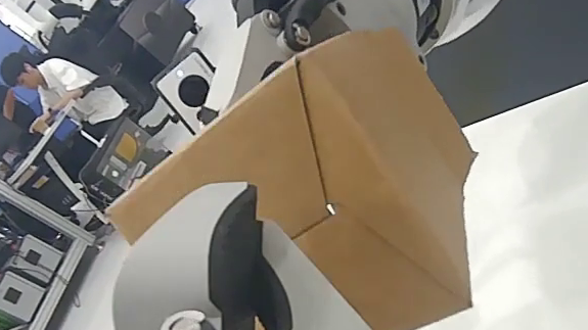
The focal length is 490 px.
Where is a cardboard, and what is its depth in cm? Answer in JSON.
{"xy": [351, 146], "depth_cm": 12.3}
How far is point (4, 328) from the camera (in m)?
2.993
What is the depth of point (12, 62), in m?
3.161
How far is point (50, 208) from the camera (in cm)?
317.1
